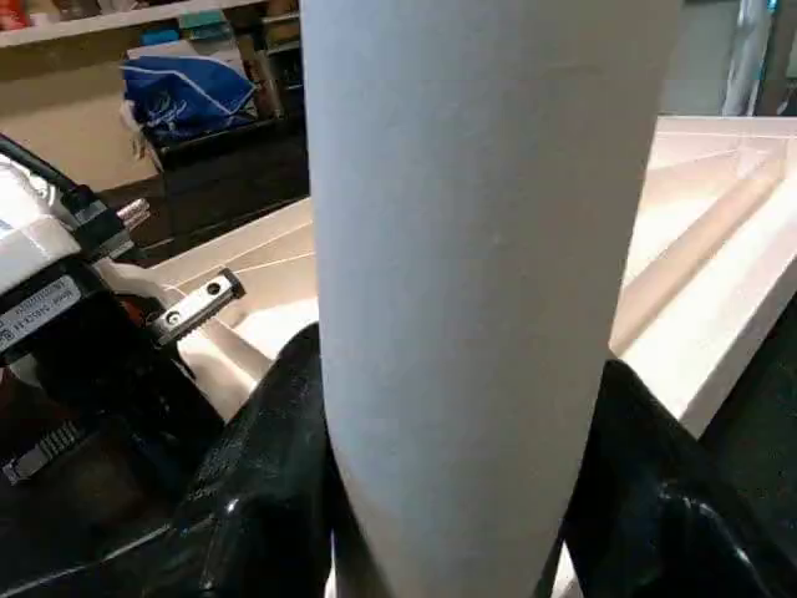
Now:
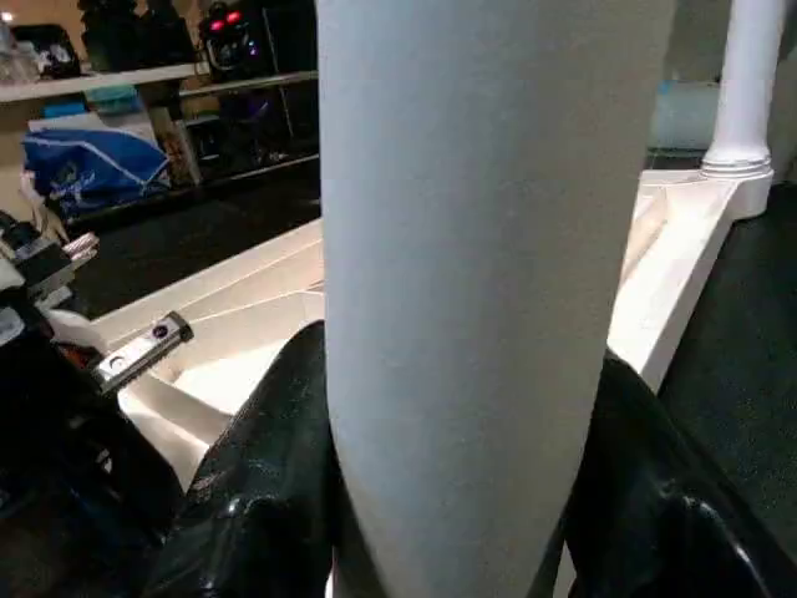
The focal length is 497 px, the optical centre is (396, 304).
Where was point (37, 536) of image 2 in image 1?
[104, 461]
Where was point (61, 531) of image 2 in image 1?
[123, 459]
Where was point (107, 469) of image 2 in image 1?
[167, 410]
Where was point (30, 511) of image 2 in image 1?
[99, 438]
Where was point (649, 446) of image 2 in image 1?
on the gripper
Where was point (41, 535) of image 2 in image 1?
[107, 460]
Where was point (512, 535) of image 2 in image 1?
on the gripper
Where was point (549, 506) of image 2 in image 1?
on the gripper
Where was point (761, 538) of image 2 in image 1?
on the gripper
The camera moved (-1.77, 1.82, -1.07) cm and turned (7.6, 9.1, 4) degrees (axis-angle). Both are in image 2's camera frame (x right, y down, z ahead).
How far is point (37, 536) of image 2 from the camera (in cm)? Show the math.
In image 1: (104, 461)
Lens distortion: small
Corrected for the turn = (104, 461) rotated by (-7.6, -9.1, -4) degrees = (-20, 589)
Shift in x = -20 − 37 = -57 px
Pixels from centre = -20 − 396 = -416 px
Depth = (focal length × move right − pixels from centre × move ahead) ÷ shift = (497 × (-1.77) − (-416) × (-1.07)) ÷ (-57) = (-879.69 − 445.12) ÷ (-57) = -1324.81 ÷ (-57) = 23.2 cm
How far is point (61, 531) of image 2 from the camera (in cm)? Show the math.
In image 1: (123, 459)
Lens distortion: small
Corrected for the turn = (123, 459) rotated by (-7.6, -9.1, -4) degrees = (5, 583)
Shift in x = 5 − 61 = -56 px
Pixels from centre = 5 − 396 = -391 px
Depth = (focal length × move right − pixels from centre × move ahead) ÷ shift = (497 × (-1.77) − (-391) × (-1.07)) ÷ (-56) = (-879.69 − 418.37) ÷ (-56) = -1298.06 ÷ (-56) = 23.2 cm
